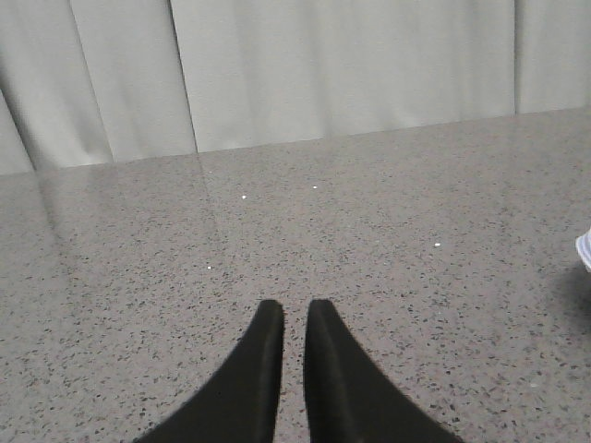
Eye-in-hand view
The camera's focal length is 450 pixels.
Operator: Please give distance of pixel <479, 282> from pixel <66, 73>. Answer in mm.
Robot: Pixel <479, 282> and pixel <66, 73> are 558 millimeters apart.
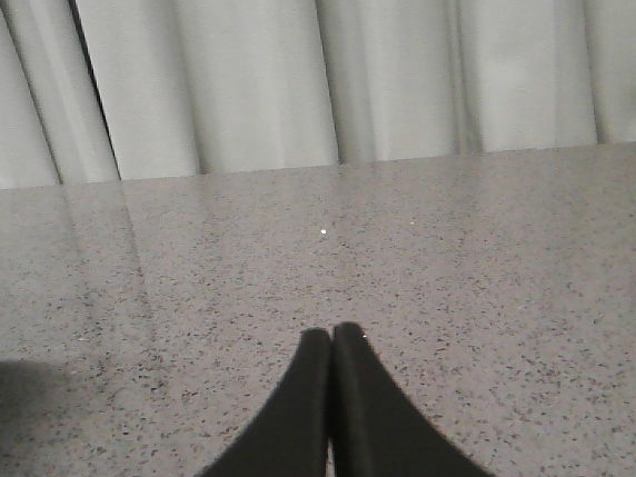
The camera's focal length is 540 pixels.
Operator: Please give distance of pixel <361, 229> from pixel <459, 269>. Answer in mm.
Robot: Pixel <361, 229> and pixel <459, 269> are 104 millimeters apart.
